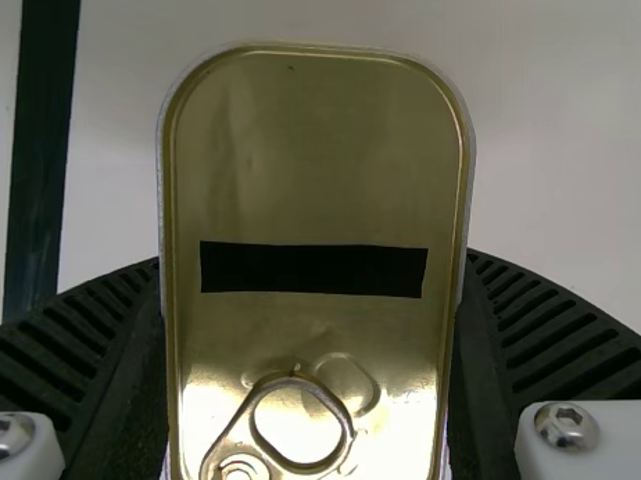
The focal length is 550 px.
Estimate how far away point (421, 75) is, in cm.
9.3
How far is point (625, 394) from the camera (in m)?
0.074
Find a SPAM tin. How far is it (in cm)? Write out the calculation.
Pixel: (312, 175)
Edge pixels: (161, 292), (457, 302)
Span in the image = sqrt((457 - 161)**2 + (302 - 292)**2) = 296 px
True span ~ 5.3 cm
Distance = focal length * true span / span in the image = 550 * 5.3 / 296 = 9.8 cm
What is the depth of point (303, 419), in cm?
10.1
